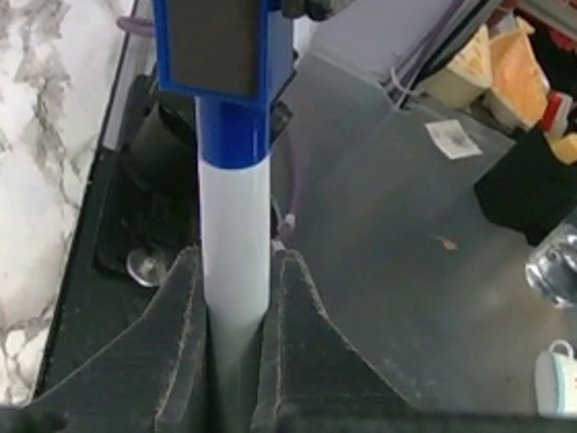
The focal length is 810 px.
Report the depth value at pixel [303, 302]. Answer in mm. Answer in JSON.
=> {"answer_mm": 115}
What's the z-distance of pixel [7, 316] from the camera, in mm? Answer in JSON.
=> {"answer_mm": 462}
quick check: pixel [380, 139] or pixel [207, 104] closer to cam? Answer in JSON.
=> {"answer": "pixel [207, 104]"}
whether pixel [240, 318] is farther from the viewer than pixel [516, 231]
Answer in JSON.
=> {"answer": false}
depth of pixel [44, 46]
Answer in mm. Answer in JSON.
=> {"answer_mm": 615}
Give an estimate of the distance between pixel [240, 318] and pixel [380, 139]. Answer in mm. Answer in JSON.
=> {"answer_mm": 705}
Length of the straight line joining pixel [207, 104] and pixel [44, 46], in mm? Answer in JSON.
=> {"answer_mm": 563}
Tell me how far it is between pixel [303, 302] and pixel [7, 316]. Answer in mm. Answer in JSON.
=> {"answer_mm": 385}
